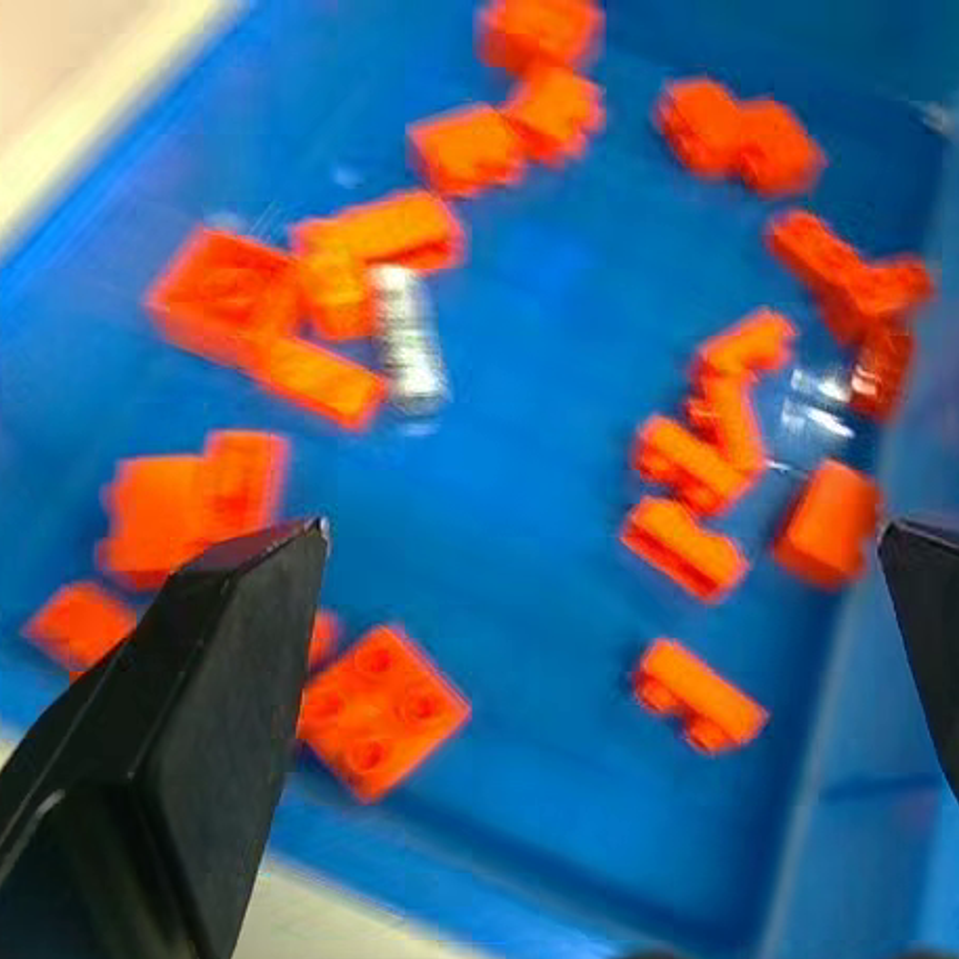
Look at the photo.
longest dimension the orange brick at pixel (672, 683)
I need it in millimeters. 31
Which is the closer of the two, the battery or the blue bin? blue bin
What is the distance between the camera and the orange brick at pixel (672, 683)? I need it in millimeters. 199
